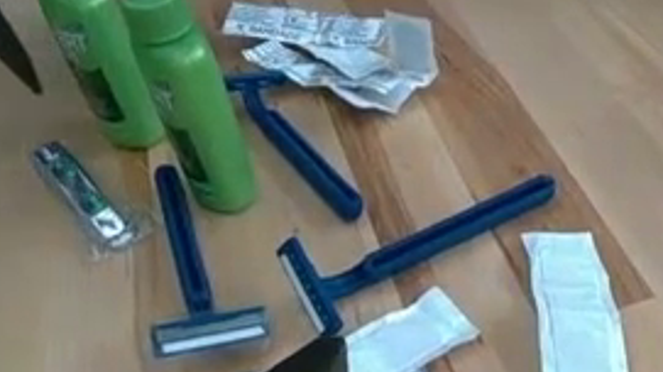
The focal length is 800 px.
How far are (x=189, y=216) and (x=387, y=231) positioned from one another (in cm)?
8.5

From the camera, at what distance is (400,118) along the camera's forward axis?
383 millimetres

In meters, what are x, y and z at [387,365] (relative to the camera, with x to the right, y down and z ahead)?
(0.020, 0.062, 0.273)

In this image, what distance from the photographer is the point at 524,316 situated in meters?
0.28

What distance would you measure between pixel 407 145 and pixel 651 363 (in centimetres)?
15.5

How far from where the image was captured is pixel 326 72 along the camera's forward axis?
0.41 metres

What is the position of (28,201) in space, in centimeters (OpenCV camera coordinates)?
(-13.6, 0.8, 38.5)

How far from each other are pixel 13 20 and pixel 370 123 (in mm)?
267

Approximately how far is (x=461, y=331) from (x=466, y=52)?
18.5 centimetres

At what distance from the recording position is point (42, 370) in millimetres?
307

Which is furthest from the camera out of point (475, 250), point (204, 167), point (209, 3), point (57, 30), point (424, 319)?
point (209, 3)

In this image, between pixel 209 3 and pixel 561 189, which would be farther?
pixel 209 3

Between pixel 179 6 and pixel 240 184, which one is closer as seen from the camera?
pixel 179 6

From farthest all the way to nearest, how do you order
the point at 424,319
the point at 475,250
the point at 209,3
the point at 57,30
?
1. the point at 209,3
2. the point at 57,30
3. the point at 475,250
4. the point at 424,319

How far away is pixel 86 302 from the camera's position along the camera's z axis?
330mm

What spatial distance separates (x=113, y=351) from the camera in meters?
0.31

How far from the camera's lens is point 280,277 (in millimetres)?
319

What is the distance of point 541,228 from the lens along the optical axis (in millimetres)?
312

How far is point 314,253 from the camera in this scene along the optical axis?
32.6cm

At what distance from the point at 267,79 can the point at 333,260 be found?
0.12m

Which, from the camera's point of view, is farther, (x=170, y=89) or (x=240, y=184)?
(x=240, y=184)

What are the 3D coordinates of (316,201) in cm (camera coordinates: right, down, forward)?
(-0.5, 0.7, 34.9)
